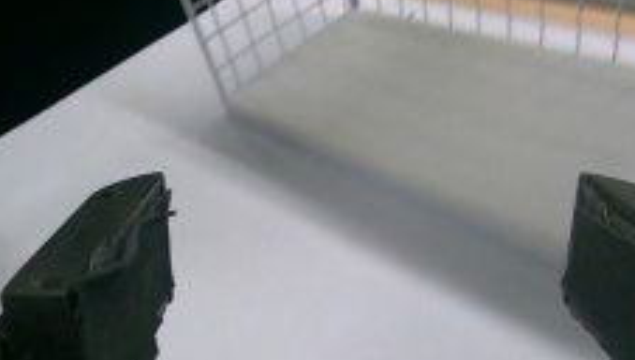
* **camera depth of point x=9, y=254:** 16.3 in
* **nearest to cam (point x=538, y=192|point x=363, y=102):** point x=538, y=192
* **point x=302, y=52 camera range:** 19.5 in
